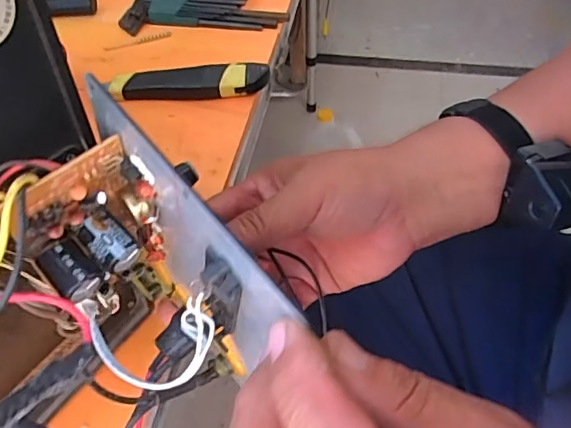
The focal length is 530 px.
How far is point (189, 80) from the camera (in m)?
0.476
